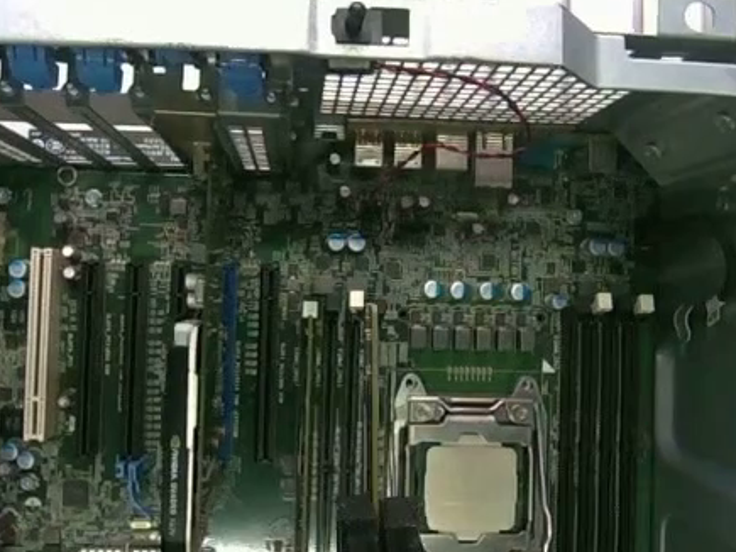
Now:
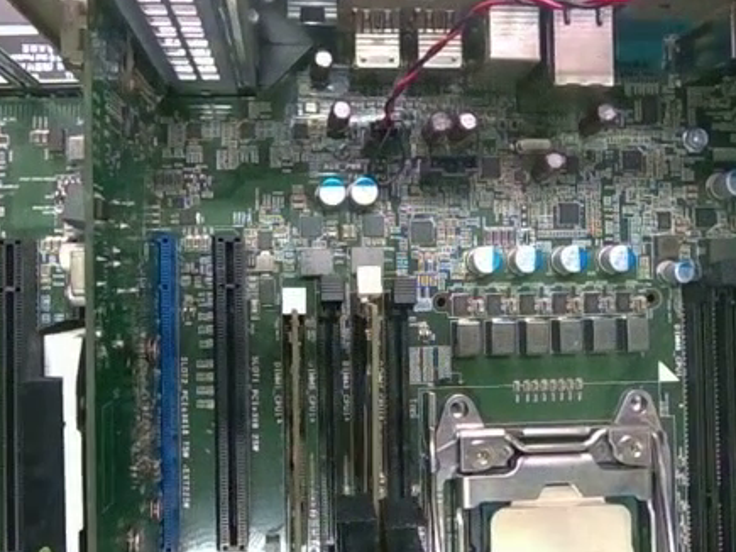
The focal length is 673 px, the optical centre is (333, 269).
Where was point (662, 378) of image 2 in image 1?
[544, 370]
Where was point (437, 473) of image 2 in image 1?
[394, 422]
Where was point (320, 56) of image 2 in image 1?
[333, 157]
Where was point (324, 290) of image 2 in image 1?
[328, 303]
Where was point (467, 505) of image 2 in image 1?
[412, 443]
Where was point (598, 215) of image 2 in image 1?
[507, 263]
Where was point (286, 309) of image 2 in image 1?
[305, 314]
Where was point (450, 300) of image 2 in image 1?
[409, 313]
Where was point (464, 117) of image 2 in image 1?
[422, 199]
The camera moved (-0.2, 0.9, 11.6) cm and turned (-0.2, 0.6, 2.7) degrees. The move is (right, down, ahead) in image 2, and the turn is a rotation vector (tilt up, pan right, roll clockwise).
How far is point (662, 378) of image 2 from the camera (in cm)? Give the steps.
In image 1: (544, 370)
Lens distortion: small
With the camera's turn undone = (544, 370) rotated by (0.2, -0.6, -2.7) degrees = (541, 357)
Shift in x = 541 - 662 = -121 px
Pixels from centre = 541 - 333 = 208 px
Depth = (focal length * move right - pixels from centre * move ahead) / shift = (673 * (-0.2) - 208 * 11.6) / (-121) = (-134.6 - 2412.8) / (-121) = -2547.4 / (-121) = 21.1 cm
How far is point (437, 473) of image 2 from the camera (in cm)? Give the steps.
In image 1: (394, 422)
Lens distortion: small
With the camera's turn undone = (394, 422) rotated by (0.2, -0.6, -2.7) degrees = (394, 417)
Shift in y = 417 - 473 = -56 px
Pixels from centre = 417 - 269 = 148 px
Depth = (focal length * move down - pixels from centre * move ahead) / shift = (673 * 0.9 - 148 * 11.6) / (-56) = (605.7 - 1716.8) / (-56) = -1111.1 / (-56) = 19.8 cm
